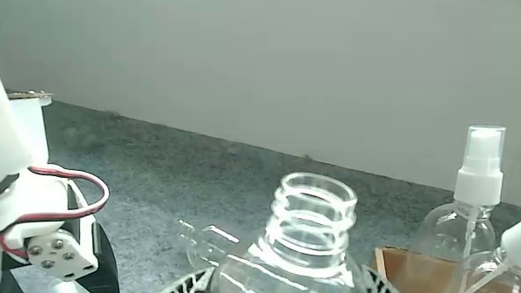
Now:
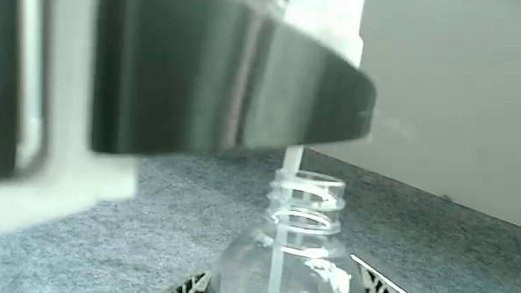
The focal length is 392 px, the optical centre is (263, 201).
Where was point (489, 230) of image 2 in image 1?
[345, 181]
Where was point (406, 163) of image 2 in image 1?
[267, 129]
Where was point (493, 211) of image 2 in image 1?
[348, 163]
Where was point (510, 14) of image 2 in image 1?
out of view
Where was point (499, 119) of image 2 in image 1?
[338, 78]
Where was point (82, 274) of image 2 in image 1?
out of view
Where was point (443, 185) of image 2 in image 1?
[303, 146]
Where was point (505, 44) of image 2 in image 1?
[332, 4]
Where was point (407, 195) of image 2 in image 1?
[271, 160]
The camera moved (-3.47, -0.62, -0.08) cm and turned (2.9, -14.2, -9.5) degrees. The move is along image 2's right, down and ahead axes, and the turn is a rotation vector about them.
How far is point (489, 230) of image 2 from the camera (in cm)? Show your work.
In image 1: (345, 181)
Lens distortion: small
Without the rotation = (345, 181) rotated by (-2.9, 14.2, 9.5) degrees = (455, 224)
Shift in x = 455 - 489 = -34 px
Pixels from centre = 455 - 263 = 192 px
Depth = (focal length * move right - pixels from centre * move ahead) / shift = (392 * (-3.47) - 192 * (-0.08)) / (-34) = (-1360.24 - (-15.36)) / (-34) = -1344.88 / (-34) = 39.6 cm
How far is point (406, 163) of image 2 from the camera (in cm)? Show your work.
In image 1: (267, 129)
Lens distortion: small
Without the rotation = (267, 129) rotated by (-2.9, 14.2, 9.5) degrees = (376, 157)
Shift in x = 376 - 406 = -30 px
Pixels from centre = 376 - 263 = 113 px
Depth = (focal length * move right - pixels from centre * move ahead) / shift = (392 * (-3.47) - 113 * (-0.08)) / (-30) = (-1360.24 - (-9.04)) / (-30) = -1351.2 / (-30) = 45.0 cm
